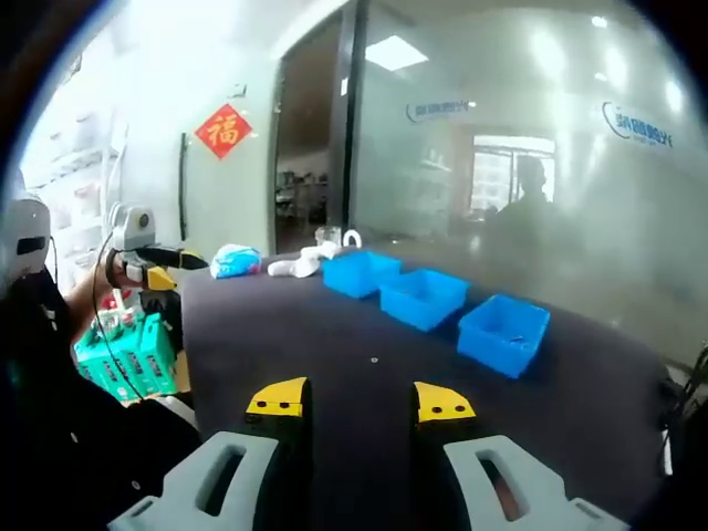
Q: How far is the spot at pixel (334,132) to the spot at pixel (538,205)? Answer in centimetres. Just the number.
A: 84.2
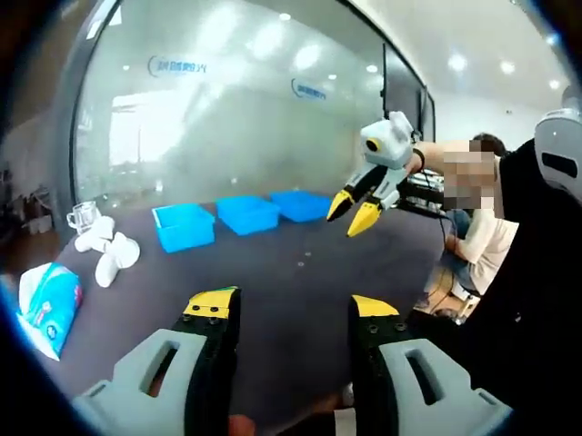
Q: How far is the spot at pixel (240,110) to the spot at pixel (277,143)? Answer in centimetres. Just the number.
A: 23.0
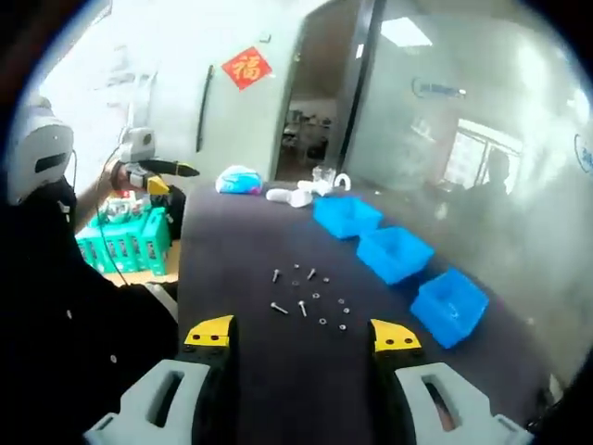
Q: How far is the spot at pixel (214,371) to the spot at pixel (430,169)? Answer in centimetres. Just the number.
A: 72.3
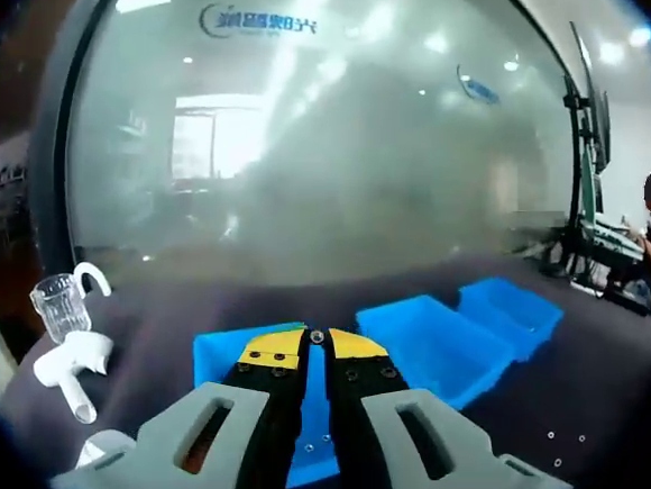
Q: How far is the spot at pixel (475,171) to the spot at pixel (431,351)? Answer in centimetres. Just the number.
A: 54.6
